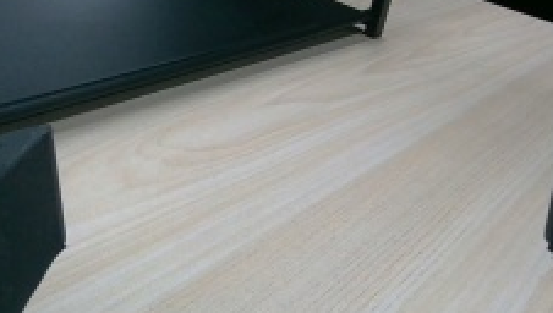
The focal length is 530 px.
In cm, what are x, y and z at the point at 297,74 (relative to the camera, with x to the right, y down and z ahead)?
(1.2, -4.8, 30.6)

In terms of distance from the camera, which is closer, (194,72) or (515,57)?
(194,72)

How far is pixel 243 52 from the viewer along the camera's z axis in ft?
0.99

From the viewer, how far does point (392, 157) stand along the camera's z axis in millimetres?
246

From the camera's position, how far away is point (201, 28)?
0.33 metres

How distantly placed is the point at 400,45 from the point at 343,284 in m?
0.24

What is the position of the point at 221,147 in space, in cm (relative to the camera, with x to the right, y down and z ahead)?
(-2.4, -0.4, 23.1)

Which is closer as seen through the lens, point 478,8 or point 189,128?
point 189,128

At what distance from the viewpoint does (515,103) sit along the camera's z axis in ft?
1.05

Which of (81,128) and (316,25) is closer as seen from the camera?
(81,128)

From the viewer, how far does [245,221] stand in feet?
0.64

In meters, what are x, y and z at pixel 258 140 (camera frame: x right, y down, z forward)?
(-0.008, -0.008, 0.240)

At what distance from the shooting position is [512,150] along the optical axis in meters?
0.27

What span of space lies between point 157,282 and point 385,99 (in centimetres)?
17.8

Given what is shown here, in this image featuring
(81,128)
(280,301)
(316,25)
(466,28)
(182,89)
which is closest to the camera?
(280,301)

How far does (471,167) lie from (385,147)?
0.04 m

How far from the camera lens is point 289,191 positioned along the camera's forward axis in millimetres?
212

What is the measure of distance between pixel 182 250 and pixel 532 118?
0.22 metres

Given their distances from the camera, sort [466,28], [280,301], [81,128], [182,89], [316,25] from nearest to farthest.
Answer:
[280,301] < [81,128] < [182,89] < [316,25] < [466,28]

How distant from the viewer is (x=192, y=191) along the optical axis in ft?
0.66

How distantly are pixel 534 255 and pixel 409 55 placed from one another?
0.19 meters

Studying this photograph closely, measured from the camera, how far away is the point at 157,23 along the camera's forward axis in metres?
0.33

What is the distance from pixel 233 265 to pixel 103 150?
0.08 m
